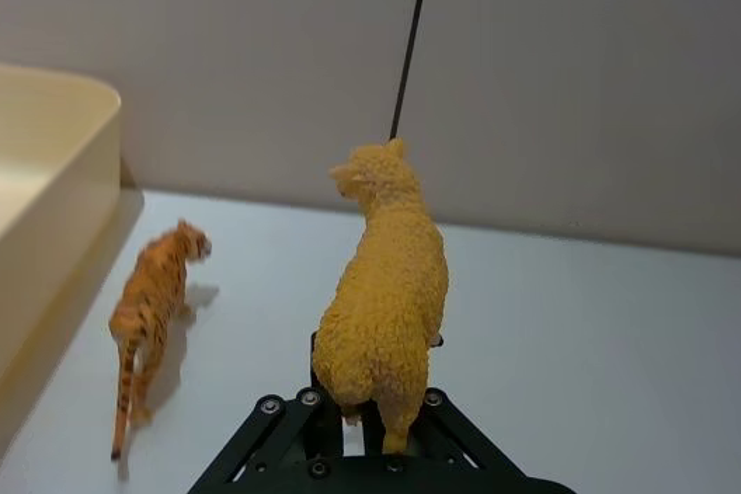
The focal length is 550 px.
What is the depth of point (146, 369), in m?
0.239
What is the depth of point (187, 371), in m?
0.280
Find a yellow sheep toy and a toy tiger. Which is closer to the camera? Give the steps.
Yellow sheep toy: pixel (381, 326), depth ≈ 13.4 cm
Toy tiger: pixel (153, 298), depth ≈ 24.7 cm
Comparison: 13.4 < 24.7
Closer to the camera: yellow sheep toy
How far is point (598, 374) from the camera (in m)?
0.315
